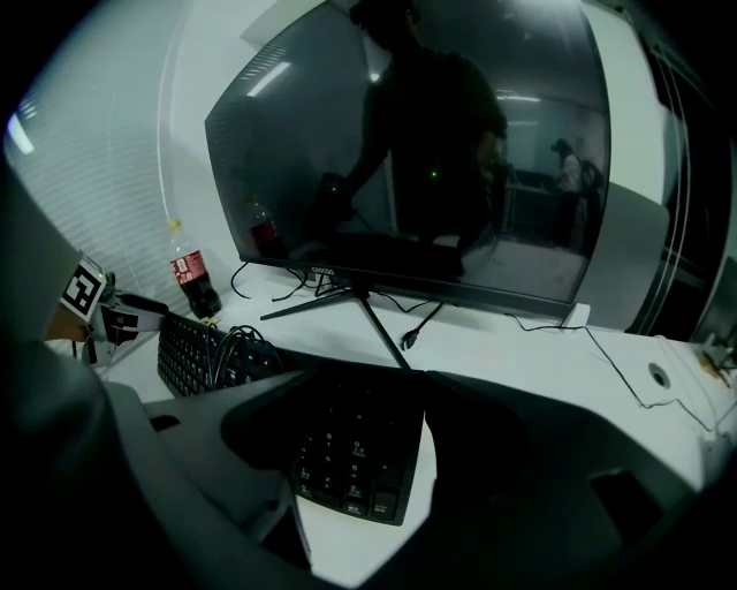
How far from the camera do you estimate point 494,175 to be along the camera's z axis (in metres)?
0.11

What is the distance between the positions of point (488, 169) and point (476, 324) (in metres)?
0.24

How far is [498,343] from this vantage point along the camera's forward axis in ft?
0.74

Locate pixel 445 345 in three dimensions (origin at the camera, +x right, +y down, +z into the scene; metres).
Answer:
(0.112, 0.083, 0.243)

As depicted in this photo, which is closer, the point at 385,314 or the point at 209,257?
the point at 385,314

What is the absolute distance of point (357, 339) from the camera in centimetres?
27.1

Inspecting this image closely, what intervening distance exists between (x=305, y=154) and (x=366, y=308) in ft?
0.80

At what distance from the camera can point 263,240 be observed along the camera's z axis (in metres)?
0.30

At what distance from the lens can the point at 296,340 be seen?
278 mm

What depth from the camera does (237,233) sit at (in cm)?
33.6

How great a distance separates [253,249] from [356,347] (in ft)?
0.97

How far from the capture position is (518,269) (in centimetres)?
13.3

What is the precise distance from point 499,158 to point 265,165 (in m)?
0.28

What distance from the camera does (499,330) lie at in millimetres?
250

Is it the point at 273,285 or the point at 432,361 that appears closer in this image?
the point at 432,361

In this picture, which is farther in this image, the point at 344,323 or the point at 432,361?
the point at 344,323

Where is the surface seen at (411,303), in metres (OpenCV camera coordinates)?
(0.083, 0.028, 0.342)
